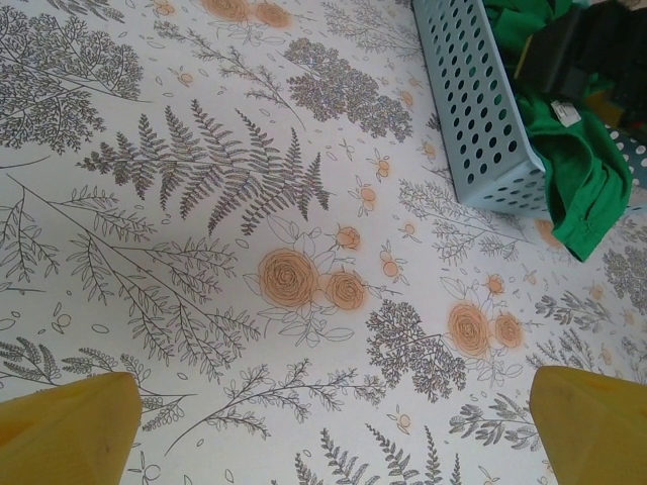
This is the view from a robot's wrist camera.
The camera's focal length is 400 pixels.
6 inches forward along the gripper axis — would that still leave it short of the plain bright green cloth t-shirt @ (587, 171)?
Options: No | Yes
Yes

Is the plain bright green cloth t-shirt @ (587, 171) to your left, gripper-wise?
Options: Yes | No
No

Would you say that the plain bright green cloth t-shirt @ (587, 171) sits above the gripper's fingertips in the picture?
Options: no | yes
yes

